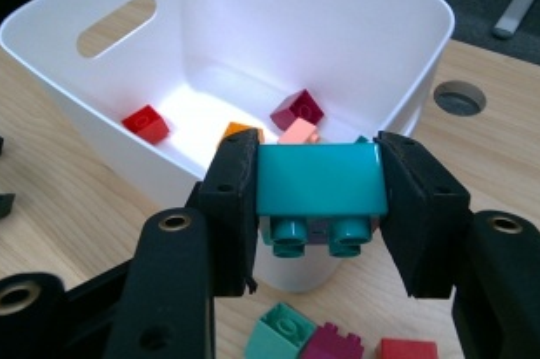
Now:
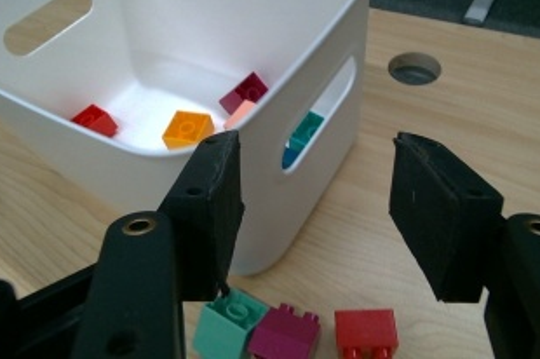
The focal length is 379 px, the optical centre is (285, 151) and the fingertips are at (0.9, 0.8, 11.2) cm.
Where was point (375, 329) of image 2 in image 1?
[418, 358]
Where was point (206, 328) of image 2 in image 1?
[258, 340]
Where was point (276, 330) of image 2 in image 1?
[322, 348]
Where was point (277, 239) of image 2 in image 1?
[326, 260]
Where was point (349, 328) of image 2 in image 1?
[393, 355]
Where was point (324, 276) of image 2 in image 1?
[366, 299]
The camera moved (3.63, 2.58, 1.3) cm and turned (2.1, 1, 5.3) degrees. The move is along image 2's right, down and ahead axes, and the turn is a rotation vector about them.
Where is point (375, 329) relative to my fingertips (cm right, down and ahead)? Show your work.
Same point in image 1: (418, 358)
Lens distortion: small
Corrected for the turn = (418, 358) rotated by (-2.1, -1, -5.3) degrees = (433, 362)
Parallax in x = 433 - 375 = 58 px
Pixels from centre = 433 - 285 = 148 px
Depth = (focal length * move right - pixels from centre * move ahead) / parallax = (379 * 3.63 - 148 * 1.3) / 58 = (1375.77 - 192.4) / 58 = 1183.37 / 58 = 20.4 cm
Right of the camera = (x - centre x) * depth / focal length = (375 - 285) * 20.4 / 379 = 4.8 cm
Down from the camera = (y - centre y) * depth / focal length = (329 - 151) * 20.4 / 379 = 9.6 cm
Offset = (right, down, depth) - fingertips = (4.8, 9.6, 20.4) - (0.9, 0.8, 11.2) = (3.9, 8.8, 9.2) cm
Between the fingers? no
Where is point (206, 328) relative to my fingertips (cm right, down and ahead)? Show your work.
Same point in image 1: (258, 340)
Lens distortion: small
Corrected for the turn = (258, 340) rotated by (-2.1, -1, -5.3) degrees = (269, 360)
Parallax in x = 269 - 206 = 63 px
Pixels from centre = 269 - 285 = -16 px
Depth = (focal length * move right - pixels from centre * move ahead) / parallax = (379 * 3.63 - (-16) * 1.3) / 63 = (1375.77 - (-20.8)) / 63 = 1396.57 / 63 = 22.2 cm
Right of the camera: about -4.7 cm
Down from the camera: about 10.5 cm
Offset = (right, down, depth) - fingertips = (-4.7, 10.5, 22.2) - (0.9, 0.8, 11.2) = (-5.6, 9.7, 11.0) cm
Between the fingers? no
